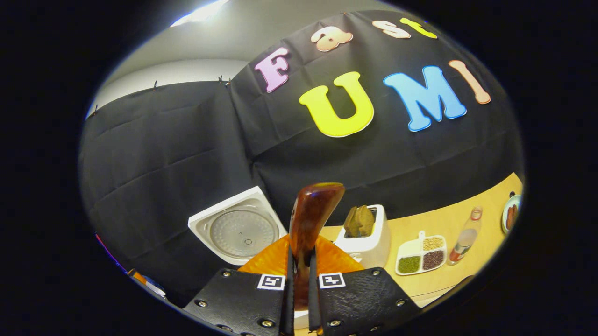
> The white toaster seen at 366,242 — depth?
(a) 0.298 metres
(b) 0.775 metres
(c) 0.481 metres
a
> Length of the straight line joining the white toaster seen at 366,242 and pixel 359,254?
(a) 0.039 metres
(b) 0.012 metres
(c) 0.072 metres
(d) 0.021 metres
a
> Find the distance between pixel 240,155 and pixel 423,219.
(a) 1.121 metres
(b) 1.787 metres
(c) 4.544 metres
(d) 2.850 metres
a
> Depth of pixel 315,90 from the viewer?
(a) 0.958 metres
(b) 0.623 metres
b
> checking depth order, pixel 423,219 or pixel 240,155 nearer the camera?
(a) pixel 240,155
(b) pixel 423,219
b
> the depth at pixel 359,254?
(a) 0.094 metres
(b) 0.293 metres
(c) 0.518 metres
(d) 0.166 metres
b
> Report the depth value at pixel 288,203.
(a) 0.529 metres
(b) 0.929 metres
b
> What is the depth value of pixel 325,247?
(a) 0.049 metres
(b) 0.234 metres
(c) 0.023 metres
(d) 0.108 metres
d
